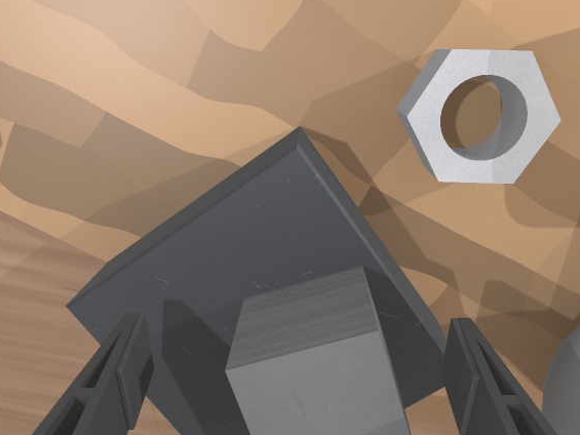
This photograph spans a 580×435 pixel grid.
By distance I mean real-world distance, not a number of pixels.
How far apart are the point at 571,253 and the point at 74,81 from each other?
151mm

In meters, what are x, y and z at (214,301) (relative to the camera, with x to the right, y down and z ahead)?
(-0.019, 0.020, 0.128)

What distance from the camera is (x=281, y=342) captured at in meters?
0.102

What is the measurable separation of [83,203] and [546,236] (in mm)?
136

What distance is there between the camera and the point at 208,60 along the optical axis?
0.457 feet

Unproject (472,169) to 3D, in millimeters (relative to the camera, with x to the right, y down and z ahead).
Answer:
(45, -12, 129)

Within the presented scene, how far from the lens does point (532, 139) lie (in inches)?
4.95

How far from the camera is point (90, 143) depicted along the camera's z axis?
0.147 meters

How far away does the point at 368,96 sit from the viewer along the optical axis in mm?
141

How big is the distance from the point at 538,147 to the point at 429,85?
31 mm

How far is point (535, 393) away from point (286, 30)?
13.6cm

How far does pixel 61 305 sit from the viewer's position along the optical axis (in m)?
0.167

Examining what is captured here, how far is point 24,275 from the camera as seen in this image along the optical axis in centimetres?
16.4

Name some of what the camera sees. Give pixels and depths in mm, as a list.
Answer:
- nut (511, 131): 132 mm
- block (318, 380): 99 mm
- box (237, 263): 124 mm

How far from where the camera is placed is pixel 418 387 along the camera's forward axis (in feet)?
0.436
